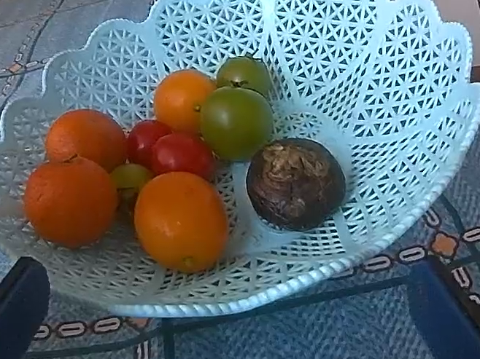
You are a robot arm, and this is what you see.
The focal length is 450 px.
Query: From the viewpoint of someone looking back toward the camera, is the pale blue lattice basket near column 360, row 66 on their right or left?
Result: left
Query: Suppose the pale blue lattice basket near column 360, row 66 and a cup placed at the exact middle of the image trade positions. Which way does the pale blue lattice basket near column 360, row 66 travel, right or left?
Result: left
